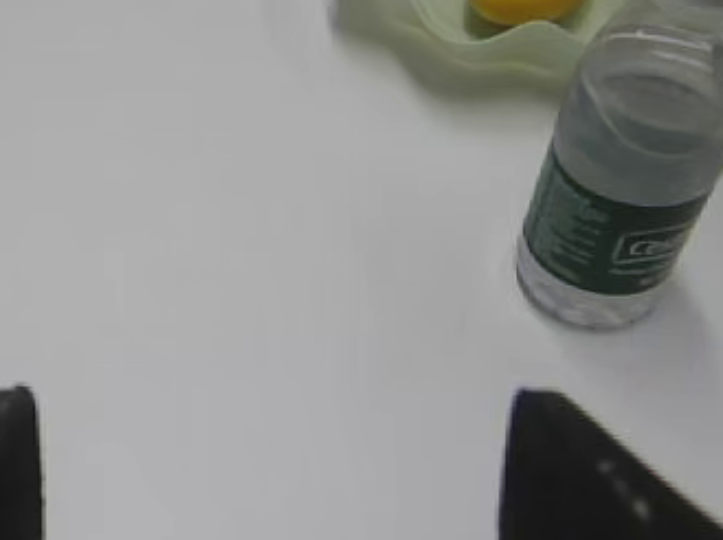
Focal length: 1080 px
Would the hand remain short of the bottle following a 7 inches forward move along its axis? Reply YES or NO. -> YES
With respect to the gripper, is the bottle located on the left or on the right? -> right
